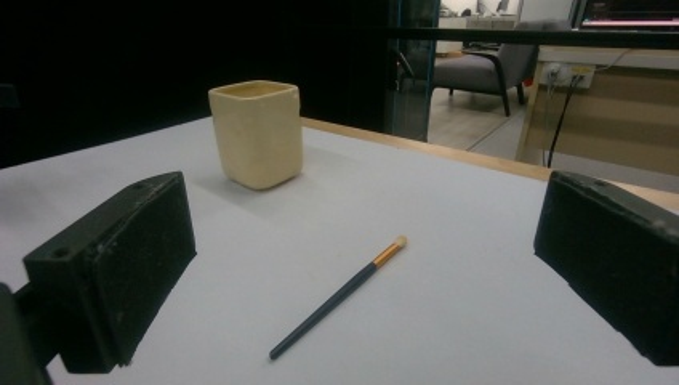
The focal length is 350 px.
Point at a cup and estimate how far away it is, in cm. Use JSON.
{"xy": [253, 106], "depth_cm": 36.1}
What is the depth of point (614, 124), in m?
1.299
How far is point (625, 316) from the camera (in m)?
0.063
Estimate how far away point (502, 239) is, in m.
0.319
